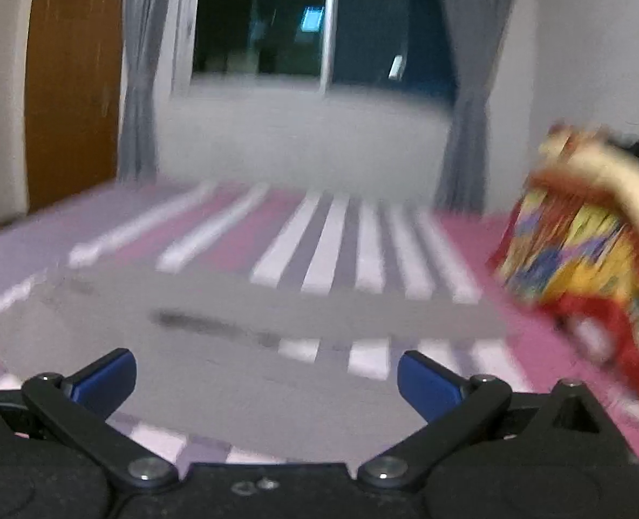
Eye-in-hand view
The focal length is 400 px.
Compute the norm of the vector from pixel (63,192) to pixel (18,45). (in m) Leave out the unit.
1.22

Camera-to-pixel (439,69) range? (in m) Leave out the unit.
2.08

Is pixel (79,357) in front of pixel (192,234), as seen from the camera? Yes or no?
yes

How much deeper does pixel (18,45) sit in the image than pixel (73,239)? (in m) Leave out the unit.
1.10

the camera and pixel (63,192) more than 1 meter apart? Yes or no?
yes

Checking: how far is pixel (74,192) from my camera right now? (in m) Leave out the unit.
2.34

